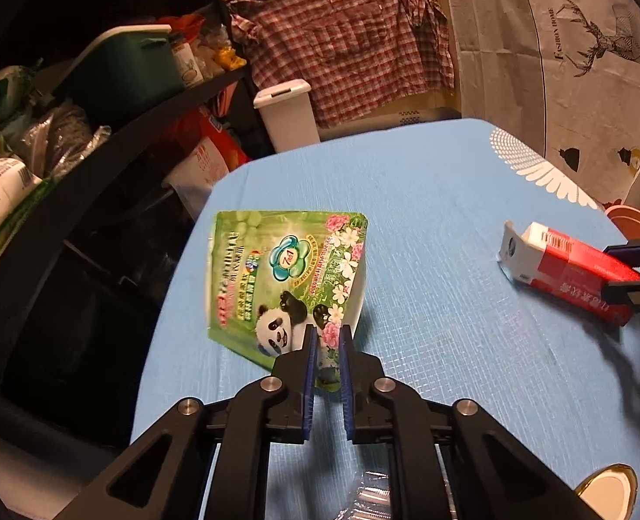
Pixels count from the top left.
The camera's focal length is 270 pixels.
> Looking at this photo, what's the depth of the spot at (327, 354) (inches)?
4.8 inches.
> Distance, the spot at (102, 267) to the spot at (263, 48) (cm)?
93.9 centimetres.
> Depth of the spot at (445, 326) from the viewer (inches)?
6.0 inches.
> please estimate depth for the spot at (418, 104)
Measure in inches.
40.0 inches.
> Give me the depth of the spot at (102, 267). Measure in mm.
312 millimetres.
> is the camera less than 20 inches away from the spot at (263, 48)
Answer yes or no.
No.
